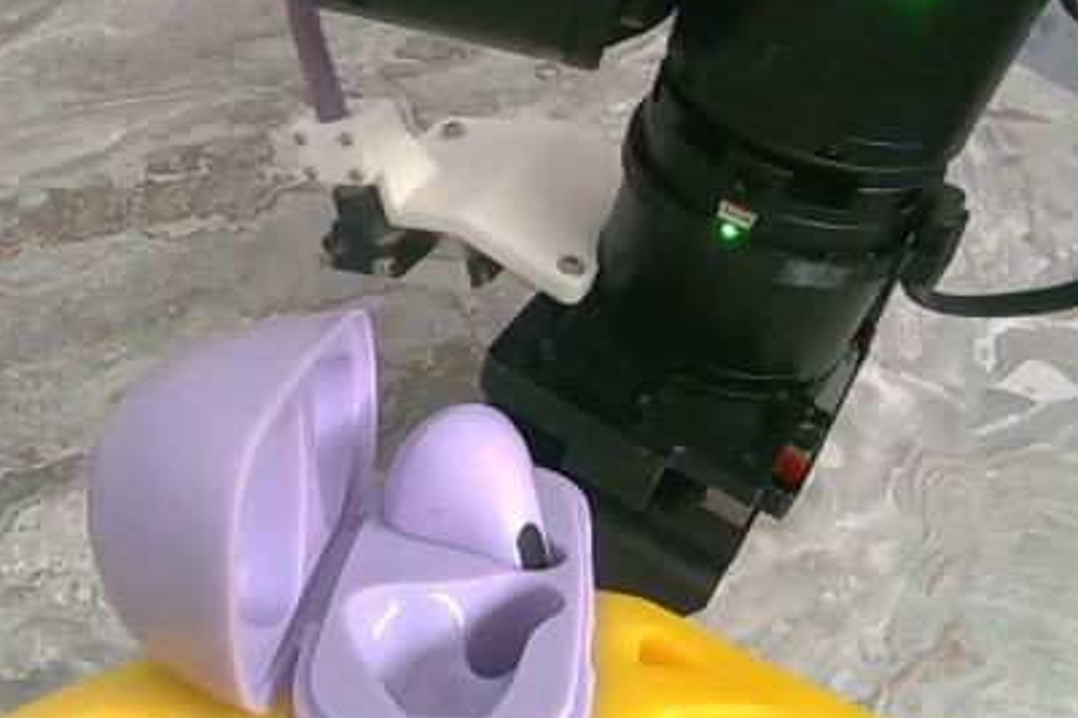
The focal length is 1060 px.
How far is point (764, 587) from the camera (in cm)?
31.7
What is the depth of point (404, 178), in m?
0.23
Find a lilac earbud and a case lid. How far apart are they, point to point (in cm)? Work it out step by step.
Lilac earbud: at (463, 482), depth ≈ 8.7 cm
Case lid: at (235, 461), depth ≈ 6.8 cm
Offset across the image ≈ 1.7 cm
Depth offset = 8.7 − 6.8 = 1.9 cm
Distance = √(offset across the image² + depth offset²) = √(1.7² + 1.9²) = 2.5 cm
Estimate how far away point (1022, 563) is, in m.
0.34
